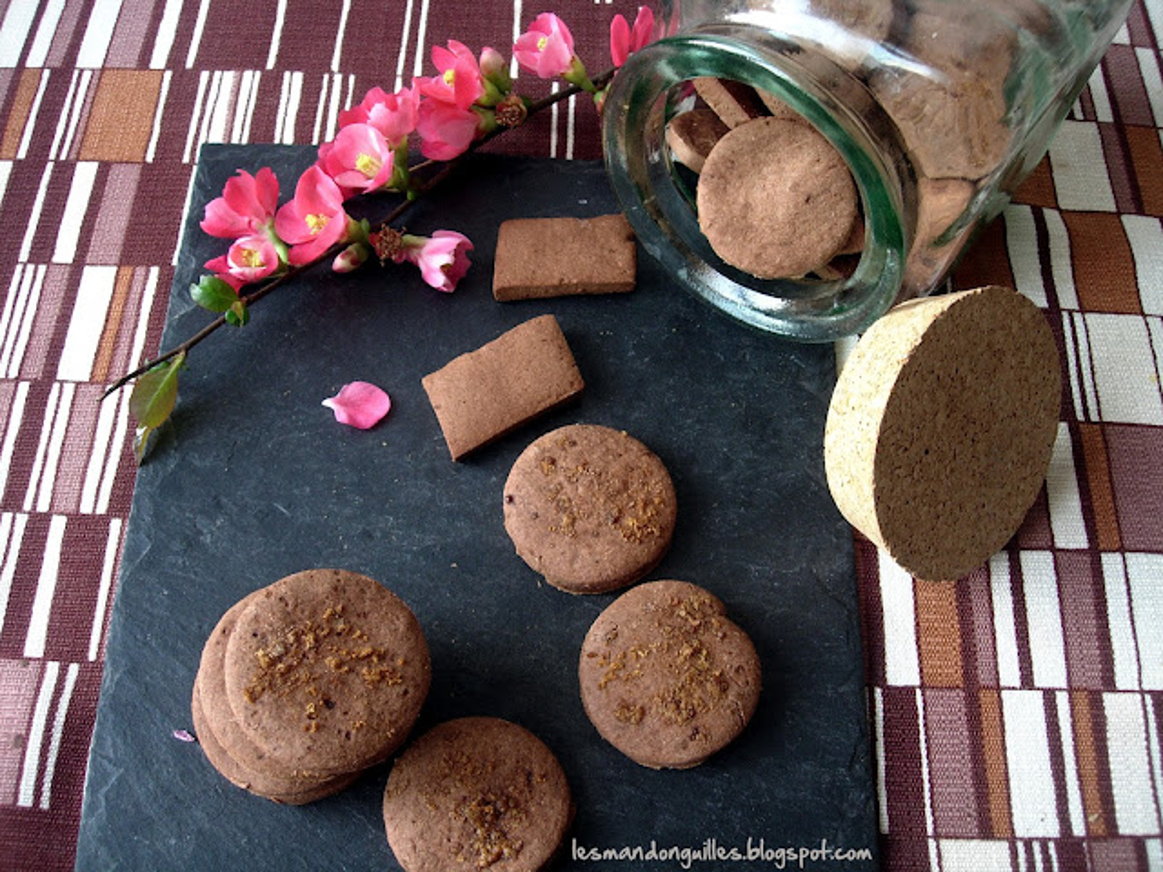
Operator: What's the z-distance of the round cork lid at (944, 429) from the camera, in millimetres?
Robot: 473 millimetres
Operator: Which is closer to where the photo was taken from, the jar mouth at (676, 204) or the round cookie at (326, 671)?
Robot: The round cookie
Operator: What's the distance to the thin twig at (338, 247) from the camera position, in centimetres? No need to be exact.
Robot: 52 centimetres
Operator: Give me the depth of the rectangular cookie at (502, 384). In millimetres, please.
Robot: 505 millimetres
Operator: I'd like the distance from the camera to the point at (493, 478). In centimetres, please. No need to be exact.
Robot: 51 centimetres
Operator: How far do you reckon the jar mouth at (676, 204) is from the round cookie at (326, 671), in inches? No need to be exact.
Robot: 8 inches
